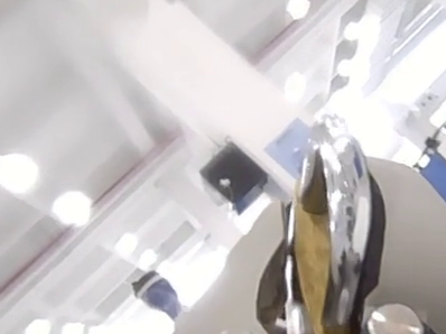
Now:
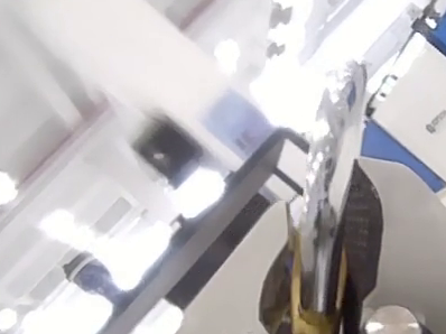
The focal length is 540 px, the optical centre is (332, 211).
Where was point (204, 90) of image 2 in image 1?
[271, 120]
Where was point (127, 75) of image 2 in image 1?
[199, 105]
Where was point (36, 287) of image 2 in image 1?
[102, 303]
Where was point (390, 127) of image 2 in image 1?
out of view
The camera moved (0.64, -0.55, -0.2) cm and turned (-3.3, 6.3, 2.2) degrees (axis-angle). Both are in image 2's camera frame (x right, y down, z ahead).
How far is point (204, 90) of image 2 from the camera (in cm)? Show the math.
Match in image 1: (271, 120)
Lens distortion: small
Without the rotation = (271, 120) rotated by (3.3, -6.3, -2.2) degrees = (205, 89)
Parallax in x = 205 - 204 = 1 px, too small to triangulate
Depth by eye ~ 256.2 cm
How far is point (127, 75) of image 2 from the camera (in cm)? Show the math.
Match in image 1: (199, 105)
Lens distortion: small
Without the rotation = (199, 105) rotated by (3.3, -6.3, -2.2) degrees = (127, 75)
Parallax in x = 127 - 127 = 0 px, too small to triangulate
Depth by eye ~ 257.5 cm
